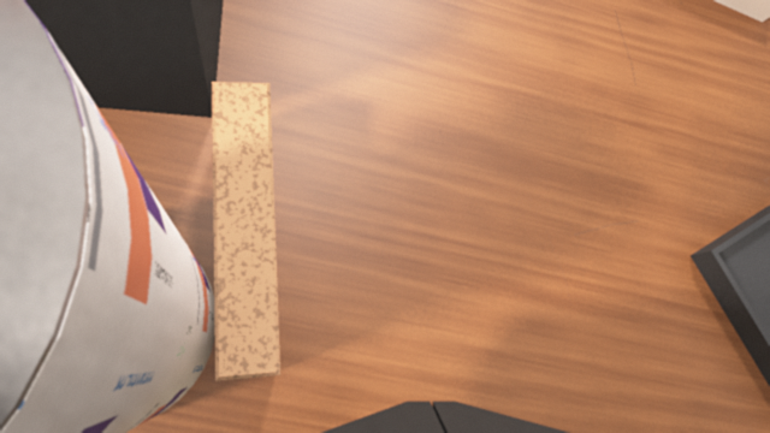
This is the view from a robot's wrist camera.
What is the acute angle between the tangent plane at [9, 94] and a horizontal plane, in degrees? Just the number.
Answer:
45
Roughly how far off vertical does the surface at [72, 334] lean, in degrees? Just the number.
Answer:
0
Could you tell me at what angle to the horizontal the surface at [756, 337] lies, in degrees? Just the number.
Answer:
89
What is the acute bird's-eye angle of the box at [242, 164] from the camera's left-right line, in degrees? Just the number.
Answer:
85
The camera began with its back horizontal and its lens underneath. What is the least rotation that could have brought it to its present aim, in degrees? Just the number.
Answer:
18
